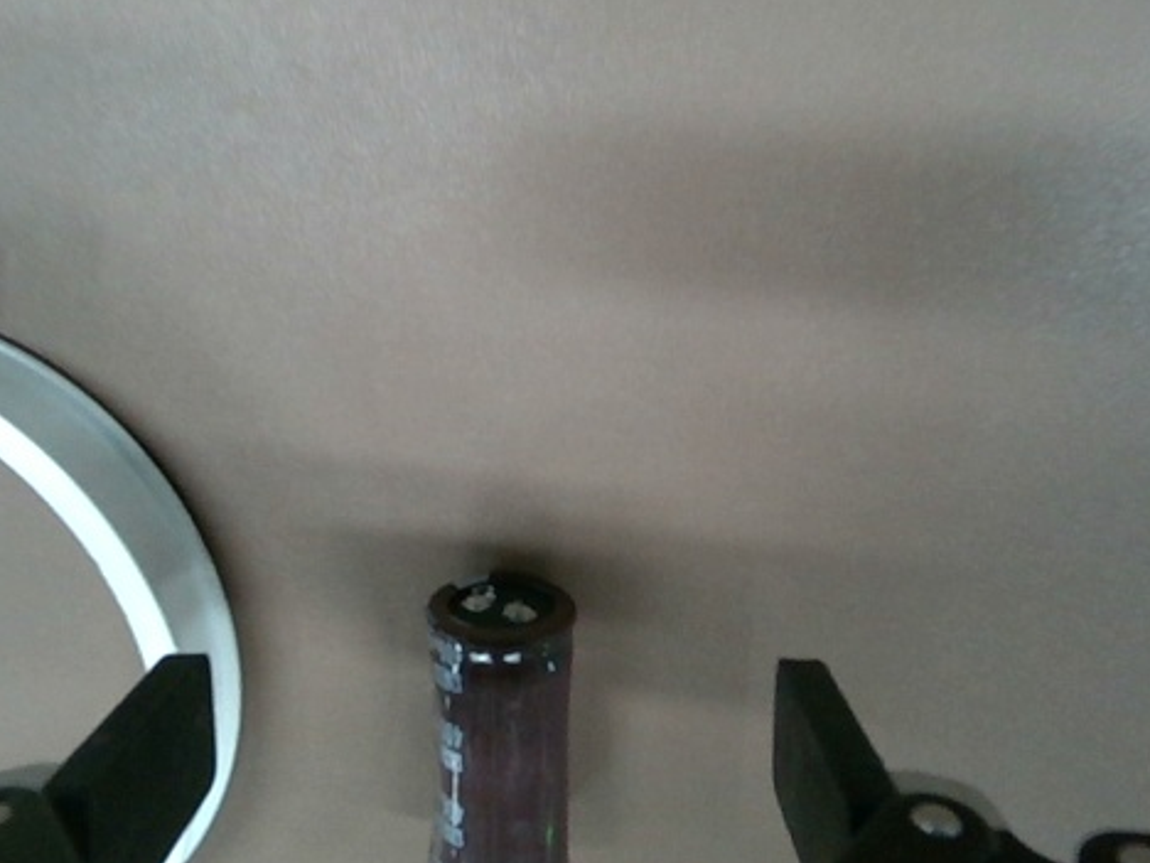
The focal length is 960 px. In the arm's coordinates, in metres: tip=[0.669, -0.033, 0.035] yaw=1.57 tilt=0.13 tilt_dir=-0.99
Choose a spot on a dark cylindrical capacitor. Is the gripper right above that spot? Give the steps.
Dark cylindrical capacitor: pixel (500, 741)
Where the gripper would land: (505, 674)
Offset right in the image ≈ -0.001 m
Offset up in the image ≈ -0.014 m
Image right, in the arm's axes = (cos(yaw), sin(yaw)) = (cos(1.57), sin(1.57)) = (0.001, 1.000)
Image up, in the arm's axes = (-sin(yaw), cos(yaw)) = (-1.000, 0.001)
Move = offset right × image right + offset up × image up = -0.001 × (0.001, 1.000) + (-0.014) × (-1.000, 0.001) = (0.014, -0.001) m
Target = tip + move = (0.669, -0.033) + (0.014, -0.001) = (0.683, -0.034) m
Distance to move = √(0.014² + (-0.001)²) = 0.014 m
Lined up (within 0.02 m)? 0.014 < 0.02, so yes
